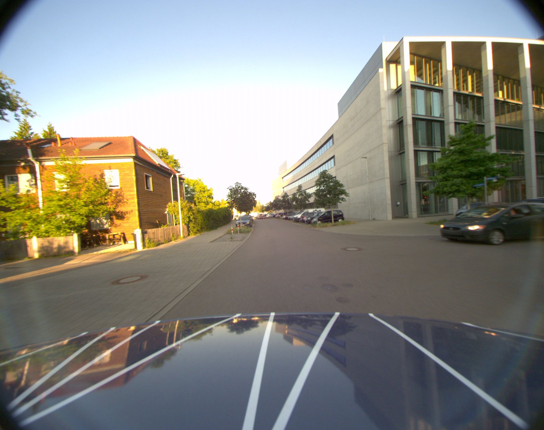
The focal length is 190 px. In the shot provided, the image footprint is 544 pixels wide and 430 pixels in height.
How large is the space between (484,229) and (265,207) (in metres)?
60.1

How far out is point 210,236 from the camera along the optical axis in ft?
50.9

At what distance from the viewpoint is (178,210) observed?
51.3 ft

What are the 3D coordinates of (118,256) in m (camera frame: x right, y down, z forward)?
(-7.47, 1.88, 9.24)

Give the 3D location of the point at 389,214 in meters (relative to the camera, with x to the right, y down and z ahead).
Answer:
(11.69, -0.24, 19.11)

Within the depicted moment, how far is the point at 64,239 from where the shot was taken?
31.0 ft

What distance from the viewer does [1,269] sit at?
25.7ft

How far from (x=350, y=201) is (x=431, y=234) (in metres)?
16.4

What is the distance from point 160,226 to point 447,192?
20825mm

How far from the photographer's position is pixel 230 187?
18.6 meters

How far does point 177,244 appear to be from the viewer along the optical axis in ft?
38.9

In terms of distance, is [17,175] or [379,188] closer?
[17,175]

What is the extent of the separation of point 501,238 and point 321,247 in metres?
6.31

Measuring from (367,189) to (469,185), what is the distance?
10921mm

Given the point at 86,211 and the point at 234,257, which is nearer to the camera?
the point at 234,257

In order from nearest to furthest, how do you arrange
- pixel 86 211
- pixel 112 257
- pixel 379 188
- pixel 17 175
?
1. pixel 112 257
2. pixel 86 211
3. pixel 17 175
4. pixel 379 188

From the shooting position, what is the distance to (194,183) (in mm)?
27725

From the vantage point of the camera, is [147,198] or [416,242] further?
[147,198]

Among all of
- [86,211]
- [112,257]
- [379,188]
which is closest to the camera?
[112,257]

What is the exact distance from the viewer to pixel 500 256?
5.84 metres

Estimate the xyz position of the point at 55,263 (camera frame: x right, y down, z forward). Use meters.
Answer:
(-9.71, 2.08, 8.54)

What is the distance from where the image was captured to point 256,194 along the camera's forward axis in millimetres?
19518

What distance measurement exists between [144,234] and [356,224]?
56.4ft
